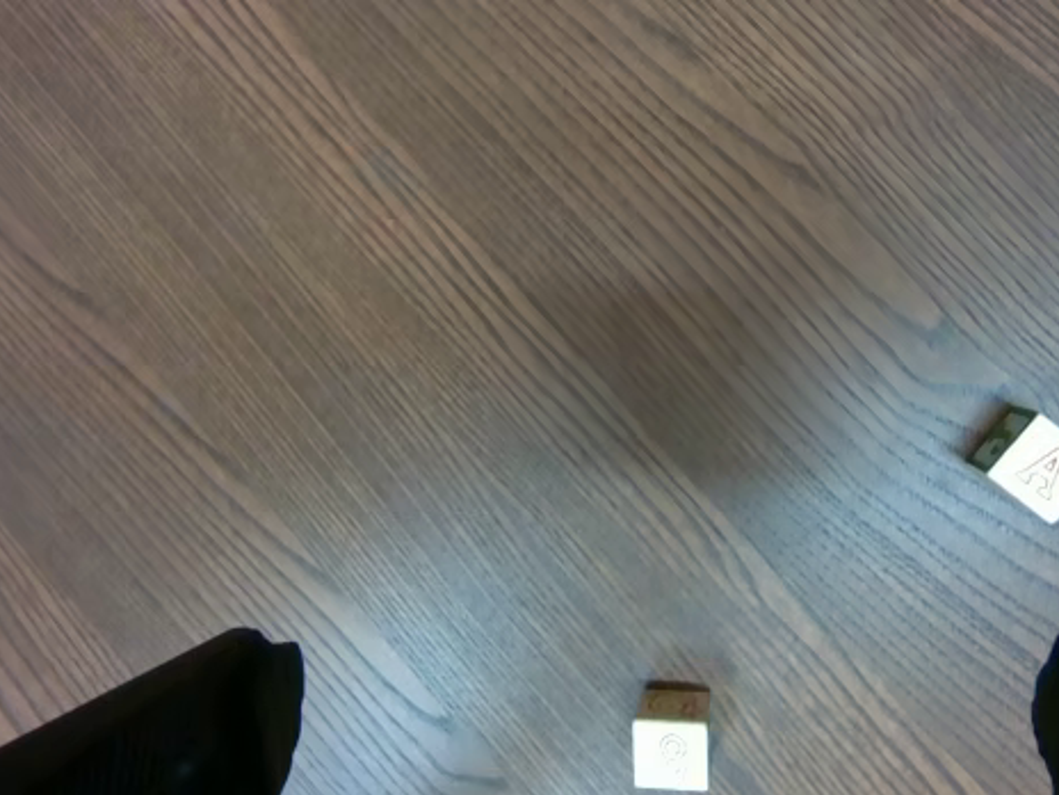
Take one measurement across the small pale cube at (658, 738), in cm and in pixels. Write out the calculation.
Actual span ≈ 3.0 cm
Opposite edges: (632, 738), (705, 740)
Apparent span = √((705 - 632)² + (740 - 738)²) = 73 px
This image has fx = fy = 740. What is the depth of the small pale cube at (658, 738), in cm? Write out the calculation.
Distance = focal length × actual span / apparent span = 740 × 3.0 / 73 = 30.4 cm
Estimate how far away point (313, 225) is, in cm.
34.0
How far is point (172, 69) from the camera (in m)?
0.34
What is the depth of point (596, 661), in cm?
33.7
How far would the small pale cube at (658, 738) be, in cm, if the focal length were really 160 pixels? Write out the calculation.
Distance = focal length × actual span / apparent span = 160 × 3.0 / 73 = 6.6 cm
